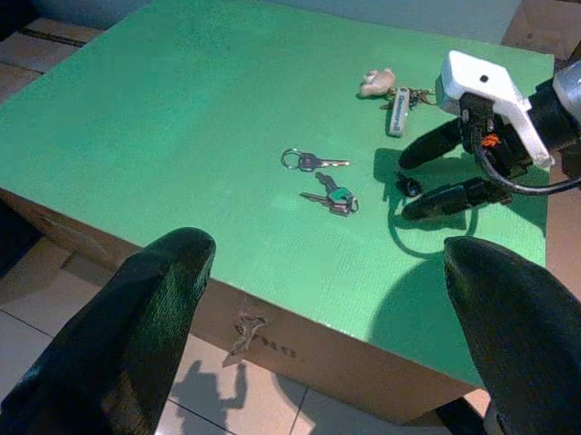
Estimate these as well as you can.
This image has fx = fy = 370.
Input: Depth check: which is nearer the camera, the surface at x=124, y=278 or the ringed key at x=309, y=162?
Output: the surface at x=124, y=278
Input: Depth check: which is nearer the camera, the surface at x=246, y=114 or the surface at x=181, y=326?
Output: the surface at x=181, y=326
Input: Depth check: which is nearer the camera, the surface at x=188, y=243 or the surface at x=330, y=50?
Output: the surface at x=188, y=243
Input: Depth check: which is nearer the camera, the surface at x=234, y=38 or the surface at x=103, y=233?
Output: the surface at x=103, y=233
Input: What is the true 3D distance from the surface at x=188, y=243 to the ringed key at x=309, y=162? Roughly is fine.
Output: ~12 in
